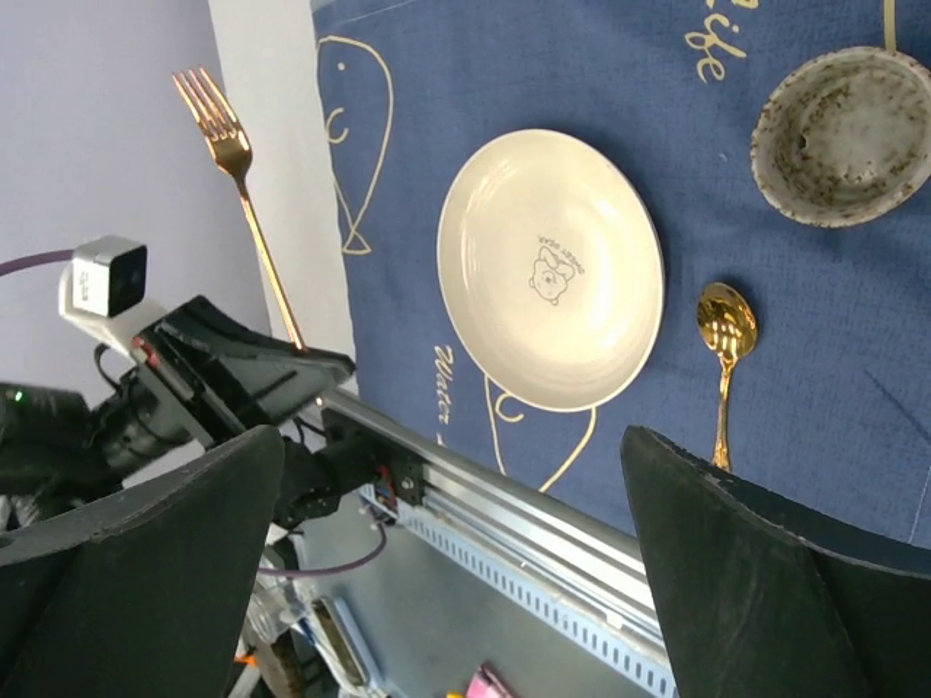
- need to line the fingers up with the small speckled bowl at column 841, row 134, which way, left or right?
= right
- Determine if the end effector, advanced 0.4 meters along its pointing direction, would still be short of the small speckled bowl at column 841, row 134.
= no
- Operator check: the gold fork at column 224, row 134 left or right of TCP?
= left
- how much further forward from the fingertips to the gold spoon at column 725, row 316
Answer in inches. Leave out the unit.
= 5.6
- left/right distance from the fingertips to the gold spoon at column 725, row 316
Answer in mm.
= right 151
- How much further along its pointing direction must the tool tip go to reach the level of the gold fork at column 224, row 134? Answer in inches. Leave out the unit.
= 9.7
